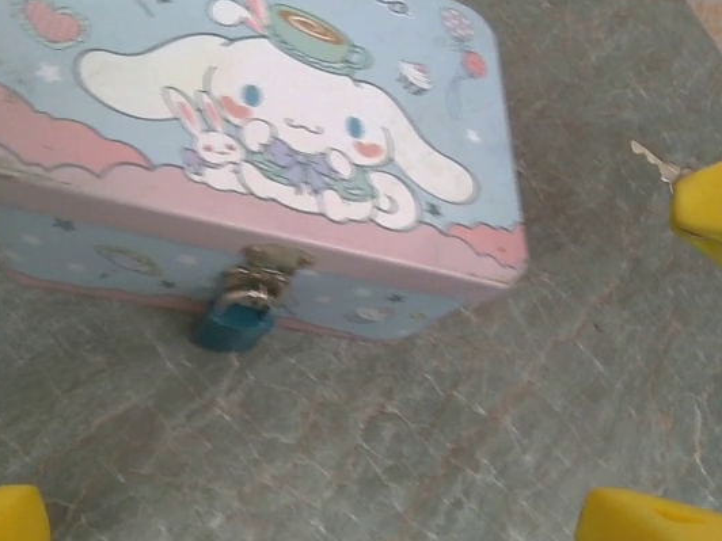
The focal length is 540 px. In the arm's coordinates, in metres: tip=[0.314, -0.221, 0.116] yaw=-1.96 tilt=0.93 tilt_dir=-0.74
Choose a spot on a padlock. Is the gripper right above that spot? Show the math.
Padlock: pixel (234, 326)
Going straight down, the gripper lands at: (187, 526)
Gap right in the image ≈ 0.006 m
Gap up in the image ≈ 0.065 m
Image right, in the arm's axes = (cos(yaw), sin(yaw)) = (cos(-1.96), sin(-1.96)) = (-0.379, -0.925)
Image up, in the arm's axes = (-sin(yaw), cos(yaw)) = (0.925, -0.379)
Move = gap right × image right + gap up × image up = 0.006 × (-0.379, -0.925) + 0.065 × (0.925, -0.379) = (0.058, -0.030) m
Target = tip + move = (0.314, -0.221) + (0.058, -0.030) = (0.372, -0.251) m
Length of the move = √(0.058² + (-0.030)²) = 0.065 m
Lined up (within 0.02 m)? 0.065 ≥ 0.02, so no
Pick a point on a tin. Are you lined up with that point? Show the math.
Tin: pixel (285, 124)
Going straight down, the gripper lands at: (187, 526)
Gap right in the image ≈ 0.005 m
Gap up in the image ≈ 0.111 m
Image right, in the arm's axes = (cos(yaw), sin(yaw)) = (cos(-1.96), sin(-1.96)) = (-0.379, -0.925)
Image up, in the arm's axes = (-sin(yaw), cos(yaw)) = (0.925, -0.379)
Move = gap right × image right + gap up × image up = 0.005 × (-0.379, -0.925) + 0.111 × (0.925, -0.379) = (0.101, -0.047) m
Target = tip + move = (0.314, -0.221) + (0.101, -0.047) = (0.415, -0.268) m
Length of the move = √(0.101² + (-0.047)²) = 0.111 m
Lined up (within 0.02 m)? 0.111 ≥ 0.02, so no
